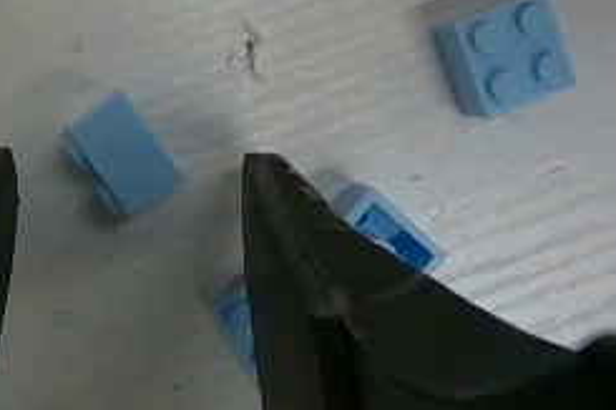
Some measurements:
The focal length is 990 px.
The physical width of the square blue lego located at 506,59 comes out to 19 mm.
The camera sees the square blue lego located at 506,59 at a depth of 153 mm.
